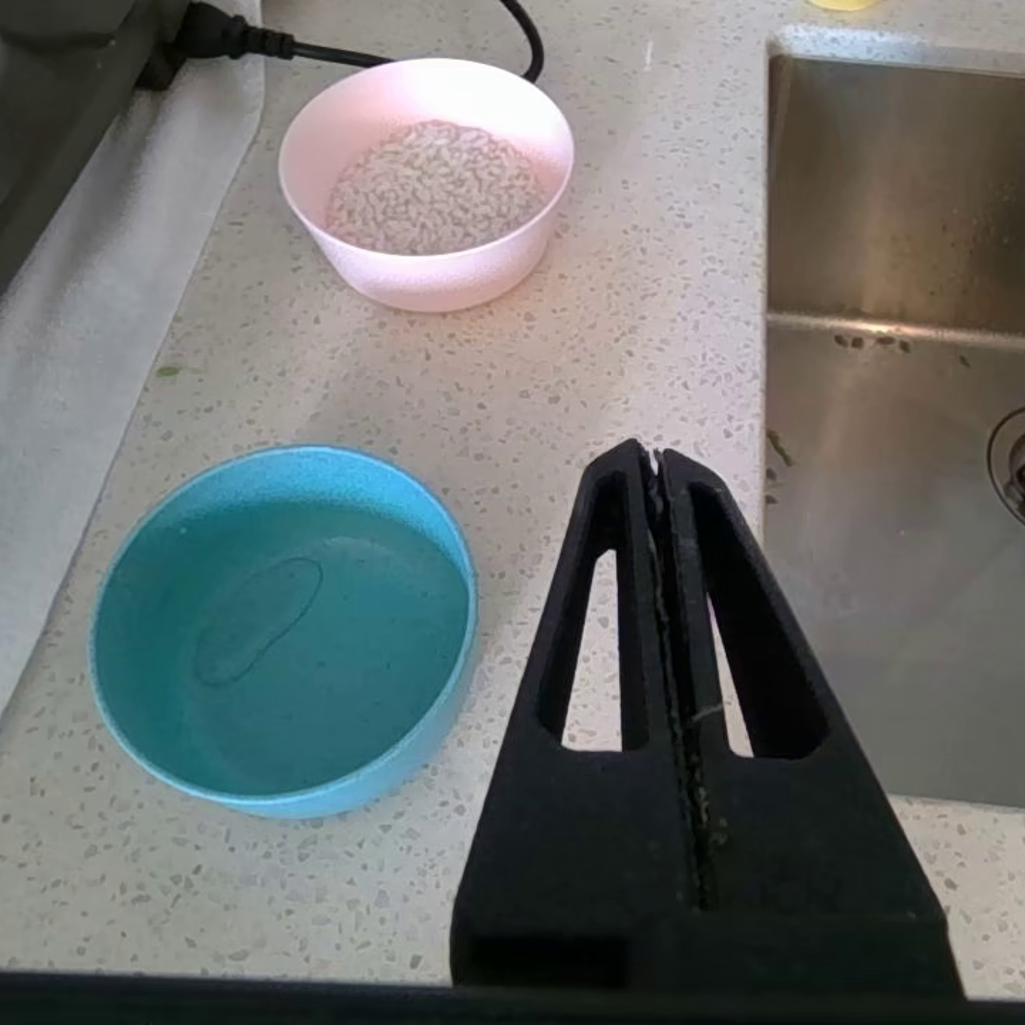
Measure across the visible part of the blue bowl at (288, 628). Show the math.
Physical size ~ 11.7 cm
Endpoints: (101, 591), (465, 664)
Size in the image = sqrt((465 - 101)**2 + (664 - 591)**2) = 371 px
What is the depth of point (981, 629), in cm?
44.6
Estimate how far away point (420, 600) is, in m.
0.330
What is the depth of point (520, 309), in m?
0.408
